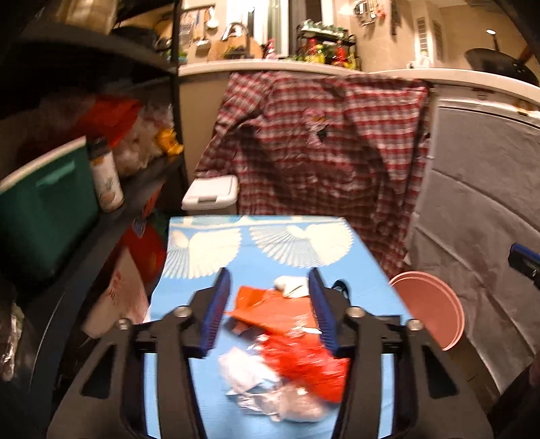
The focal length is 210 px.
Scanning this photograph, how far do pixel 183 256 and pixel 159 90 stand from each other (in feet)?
2.210

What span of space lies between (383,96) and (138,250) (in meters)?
0.872

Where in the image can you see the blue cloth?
(263, 266)

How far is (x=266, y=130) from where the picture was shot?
73.7cm

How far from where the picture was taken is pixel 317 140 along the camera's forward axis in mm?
709

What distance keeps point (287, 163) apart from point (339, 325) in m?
0.767

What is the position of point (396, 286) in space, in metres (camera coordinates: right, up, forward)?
(0.330, -0.175, 0.453)

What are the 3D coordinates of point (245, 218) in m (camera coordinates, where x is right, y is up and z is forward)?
(-0.066, 0.004, 0.547)

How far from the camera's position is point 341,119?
628 millimetres

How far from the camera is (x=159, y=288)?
35.0cm

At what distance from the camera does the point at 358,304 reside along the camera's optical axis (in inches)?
13.27

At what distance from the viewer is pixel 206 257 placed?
0.450m

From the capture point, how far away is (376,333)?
60 mm

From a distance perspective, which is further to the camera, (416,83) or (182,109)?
(182,109)

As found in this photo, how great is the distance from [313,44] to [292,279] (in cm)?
134.0

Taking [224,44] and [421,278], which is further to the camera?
[224,44]

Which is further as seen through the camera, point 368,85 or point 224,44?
point 224,44

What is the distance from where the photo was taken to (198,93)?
67.4 centimetres
